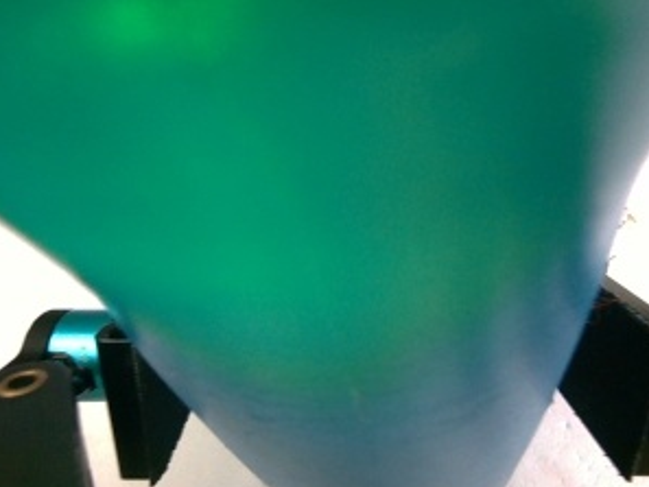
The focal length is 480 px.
The distance between the lens and the spot at pixel 77,293 is 20 centimeters.
Between the spot at pixel 599,459 and the spot at pixel 636,215, the nearer to the camera turns out to be the spot at pixel 599,459.
The spot at pixel 645,169 has a depth from the camera of 19 centimeters.
From the spot at pixel 9,333 to the spot at pixel 77,293 it is 3 centimeters.
The distance from the camera to the spot at pixel 97,457 is 16 centimeters.
The spot at pixel 213,448 sits 15 centimeters from the camera.
The distance from the camera to the spot at pixel 9,333 is 19 centimeters.
